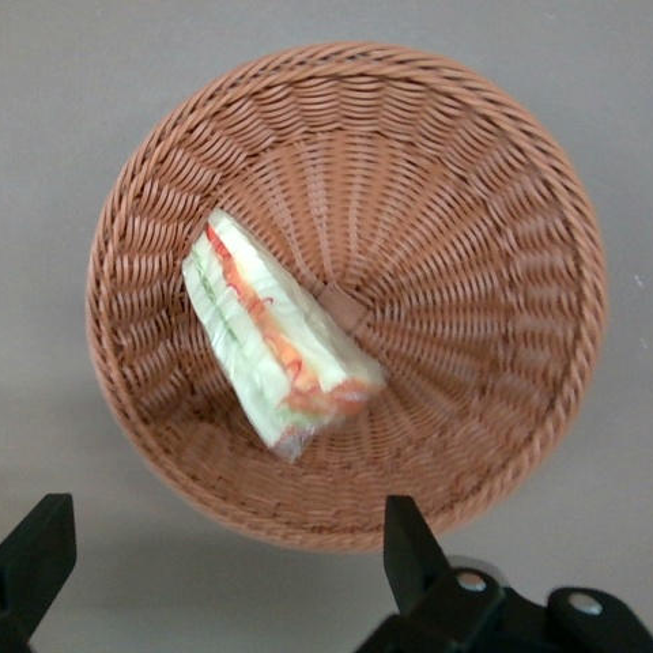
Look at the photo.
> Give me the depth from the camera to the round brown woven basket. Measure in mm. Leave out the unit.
315
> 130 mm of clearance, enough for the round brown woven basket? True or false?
false
